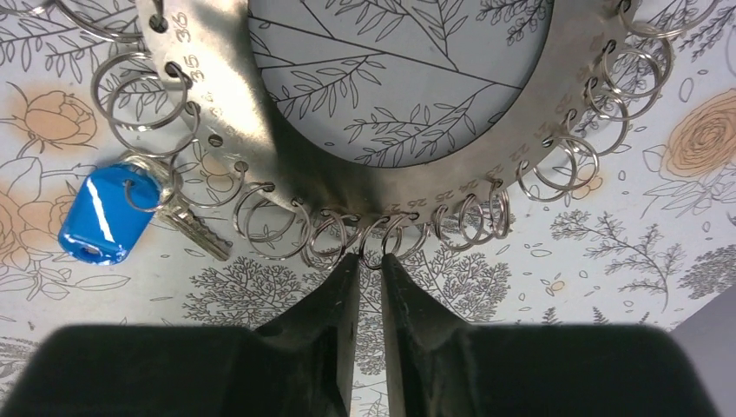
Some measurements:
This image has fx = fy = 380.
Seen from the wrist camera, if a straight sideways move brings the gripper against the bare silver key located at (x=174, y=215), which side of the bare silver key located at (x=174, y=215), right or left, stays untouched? left
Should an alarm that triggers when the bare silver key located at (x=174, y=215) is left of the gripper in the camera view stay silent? no
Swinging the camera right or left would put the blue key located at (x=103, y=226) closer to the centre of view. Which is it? left
